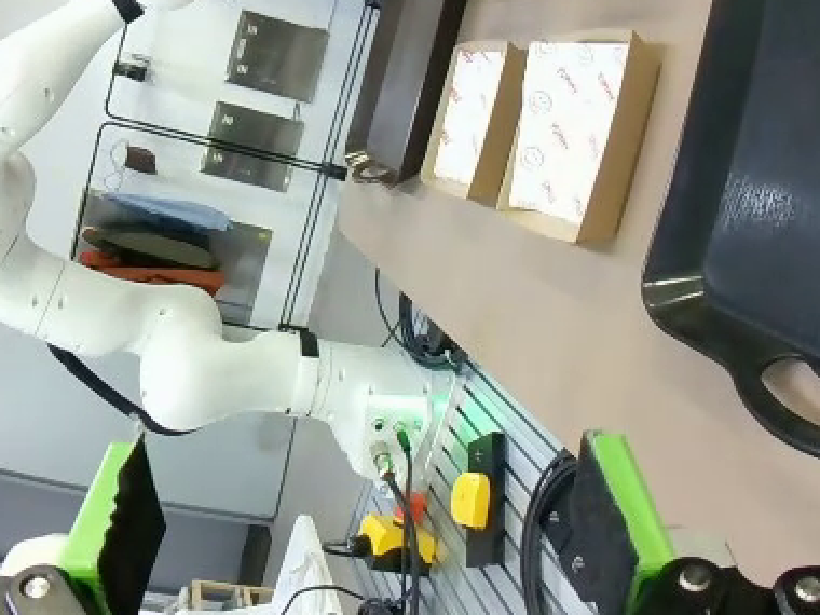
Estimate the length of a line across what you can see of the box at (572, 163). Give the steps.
True span: about 14.7 cm
Edges: (558, 239), (598, 34)
Span in the image = sqrt((598 - 558)^2 + (239 - 34)^2) = 209 px
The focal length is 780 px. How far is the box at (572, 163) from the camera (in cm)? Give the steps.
Distance = focal length * true span / span in the image = 780 * 14.7 / 209 = 54.9 cm
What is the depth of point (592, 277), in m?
0.503
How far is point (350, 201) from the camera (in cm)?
112.8
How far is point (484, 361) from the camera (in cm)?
62.5
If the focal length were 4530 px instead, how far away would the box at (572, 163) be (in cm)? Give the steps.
Distance = focal length * true span / span in the image = 4530 * 14.7 / 209 = 318.6 cm
